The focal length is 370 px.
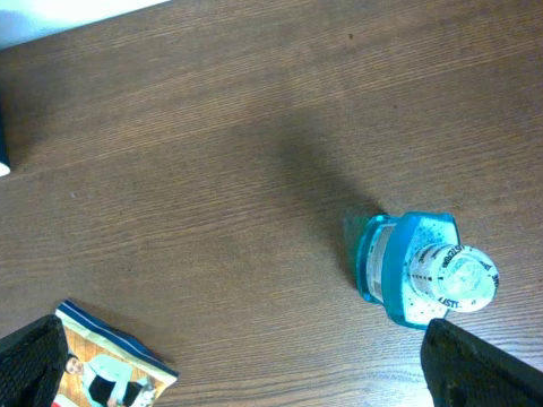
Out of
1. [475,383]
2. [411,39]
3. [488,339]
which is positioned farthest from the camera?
[411,39]

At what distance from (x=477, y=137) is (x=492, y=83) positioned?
0.05 meters

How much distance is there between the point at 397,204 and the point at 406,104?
9.6 centimetres

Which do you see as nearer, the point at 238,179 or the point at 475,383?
the point at 475,383

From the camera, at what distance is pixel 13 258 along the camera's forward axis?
0.36m

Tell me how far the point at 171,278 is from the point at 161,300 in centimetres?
2.3

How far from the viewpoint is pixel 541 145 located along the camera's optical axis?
35.6 cm

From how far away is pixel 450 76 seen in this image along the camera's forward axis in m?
0.36

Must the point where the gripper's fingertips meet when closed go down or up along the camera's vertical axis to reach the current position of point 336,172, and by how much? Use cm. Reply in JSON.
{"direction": "up", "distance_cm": 6.4}

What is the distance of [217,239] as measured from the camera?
35.6 centimetres

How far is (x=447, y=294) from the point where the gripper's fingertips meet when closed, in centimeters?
12.4

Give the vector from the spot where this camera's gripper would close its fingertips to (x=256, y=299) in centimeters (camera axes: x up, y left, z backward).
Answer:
(-5.7, 0.7, -25.6)

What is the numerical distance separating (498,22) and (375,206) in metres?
0.21

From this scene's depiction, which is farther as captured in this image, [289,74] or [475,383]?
[289,74]

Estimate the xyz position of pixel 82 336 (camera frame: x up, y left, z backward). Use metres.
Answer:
(-0.125, 0.178, -0.330)

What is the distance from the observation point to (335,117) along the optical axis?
1.190ft

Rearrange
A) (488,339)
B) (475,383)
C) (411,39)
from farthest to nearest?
(411,39)
(488,339)
(475,383)

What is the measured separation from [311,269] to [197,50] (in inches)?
9.79

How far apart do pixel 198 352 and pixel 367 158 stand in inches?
9.68

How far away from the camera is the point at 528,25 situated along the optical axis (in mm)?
365

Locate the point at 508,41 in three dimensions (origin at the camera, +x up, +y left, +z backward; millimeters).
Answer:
(155, -224, -365)

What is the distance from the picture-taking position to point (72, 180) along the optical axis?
36.4 cm

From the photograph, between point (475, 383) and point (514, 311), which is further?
point (514, 311)

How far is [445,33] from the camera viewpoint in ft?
1.20

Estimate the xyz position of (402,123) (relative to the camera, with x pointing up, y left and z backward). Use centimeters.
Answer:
(7.6, -12.4, -36.1)

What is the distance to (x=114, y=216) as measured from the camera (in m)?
0.36

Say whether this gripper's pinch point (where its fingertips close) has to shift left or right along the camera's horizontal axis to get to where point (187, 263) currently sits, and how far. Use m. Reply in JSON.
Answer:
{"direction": "left", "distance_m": 0.075}
